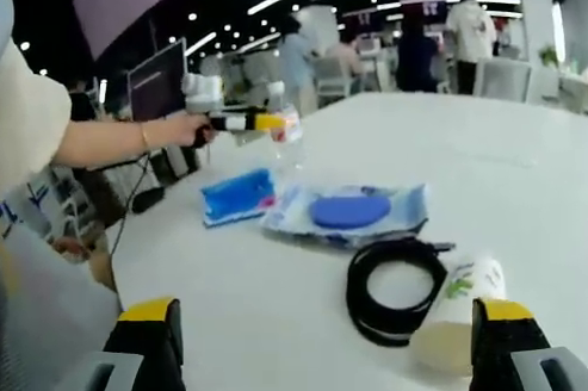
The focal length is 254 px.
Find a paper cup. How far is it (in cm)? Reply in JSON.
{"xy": [459, 310], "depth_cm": 12.8}
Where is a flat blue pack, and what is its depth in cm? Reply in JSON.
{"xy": [236, 197], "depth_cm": 40.3}
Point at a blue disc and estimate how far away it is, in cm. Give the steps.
Position in the image: (350, 211)
Opposite edges: (310, 214), (389, 210)
Span in the image = sqrt((389 - 310)**2 + (214 - 210)**2) = 79 px
Physical span ~ 10.3 cm
Distance = focal length * physical span / span in the image = 254 * 10.3 / 79 = 33.1 cm
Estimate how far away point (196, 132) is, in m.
0.42
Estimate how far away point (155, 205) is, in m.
0.50
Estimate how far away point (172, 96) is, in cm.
61.5
